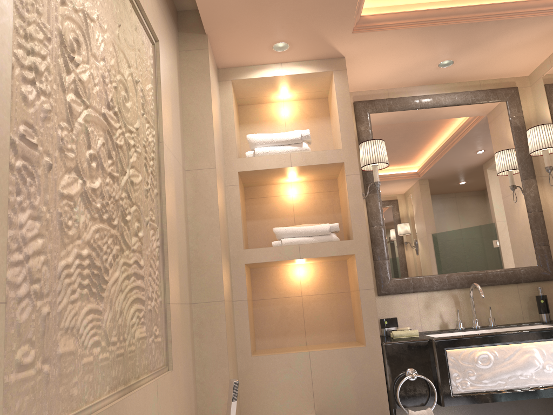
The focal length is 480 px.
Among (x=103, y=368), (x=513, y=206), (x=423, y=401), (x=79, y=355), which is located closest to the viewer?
(x=79, y=355)

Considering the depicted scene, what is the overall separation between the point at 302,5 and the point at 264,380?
1894mm

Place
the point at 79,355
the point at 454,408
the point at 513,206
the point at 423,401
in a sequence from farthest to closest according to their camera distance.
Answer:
the point at 513,206 > the point at 454,408 > the point at 423,401 > the point at 79,355

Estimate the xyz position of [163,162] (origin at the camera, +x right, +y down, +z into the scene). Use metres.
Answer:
(-0.45, -0.18, 1.91)

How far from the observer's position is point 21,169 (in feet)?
2.88

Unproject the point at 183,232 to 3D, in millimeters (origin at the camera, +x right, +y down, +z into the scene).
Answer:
(-420, 111, 2172)

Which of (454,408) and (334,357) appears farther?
(454,408)

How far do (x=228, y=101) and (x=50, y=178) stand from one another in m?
1.90

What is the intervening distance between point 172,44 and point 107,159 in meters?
1.15

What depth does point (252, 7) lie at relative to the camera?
2296 millimetres

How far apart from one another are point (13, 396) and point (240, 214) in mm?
1911

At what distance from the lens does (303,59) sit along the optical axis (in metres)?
2.82

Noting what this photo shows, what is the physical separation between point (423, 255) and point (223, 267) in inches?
56.5

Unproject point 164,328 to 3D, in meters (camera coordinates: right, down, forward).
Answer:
(-0.41, 0.45, 1.77)

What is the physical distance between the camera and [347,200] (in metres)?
2.71

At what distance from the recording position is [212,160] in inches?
92.5

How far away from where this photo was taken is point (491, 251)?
3.07 m

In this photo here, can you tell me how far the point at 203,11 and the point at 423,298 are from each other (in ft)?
6.95

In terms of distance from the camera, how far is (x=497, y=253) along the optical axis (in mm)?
3068

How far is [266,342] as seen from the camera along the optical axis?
2.89 m

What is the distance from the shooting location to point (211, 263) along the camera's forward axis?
7.38 feet

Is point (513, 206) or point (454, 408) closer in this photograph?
point (454, 408)
